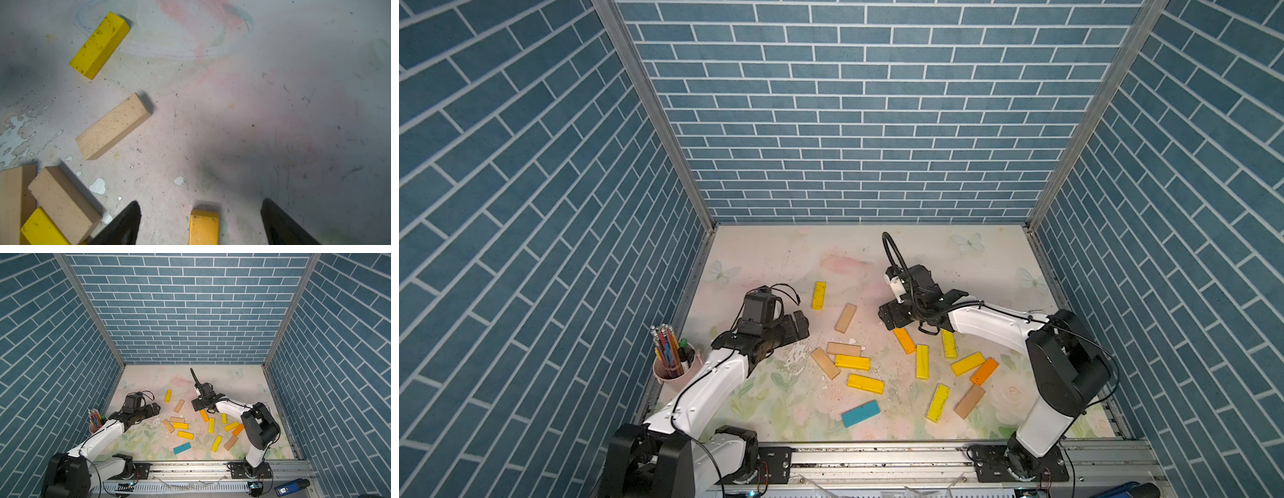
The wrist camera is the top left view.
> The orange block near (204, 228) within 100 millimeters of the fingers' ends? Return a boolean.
true
